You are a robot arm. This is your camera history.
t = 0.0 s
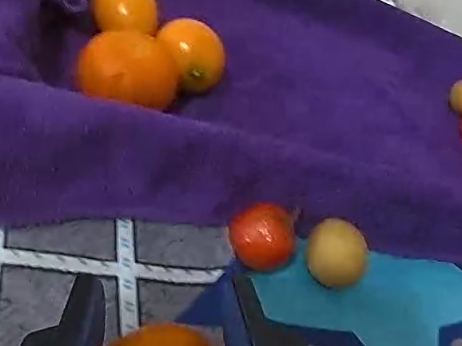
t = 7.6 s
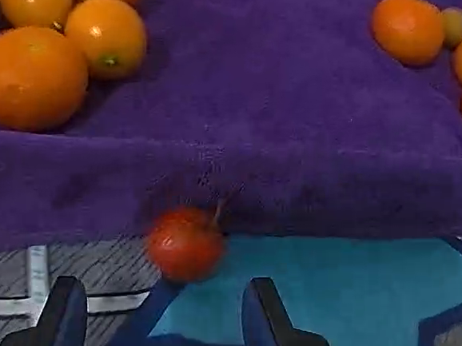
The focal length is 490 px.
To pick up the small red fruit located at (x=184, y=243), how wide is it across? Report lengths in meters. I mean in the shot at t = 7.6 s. The real-world width of the small red fruit located at (x=184, y=243) is close to 0.023 m.
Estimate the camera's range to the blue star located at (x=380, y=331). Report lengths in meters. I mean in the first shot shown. The blue star located at (x=380, y=331) is at a depth of 0.164 m.
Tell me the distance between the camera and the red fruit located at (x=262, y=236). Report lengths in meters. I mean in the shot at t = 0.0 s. The red fruit located at (x=262, y=236) sits 0.159 m from the camera.
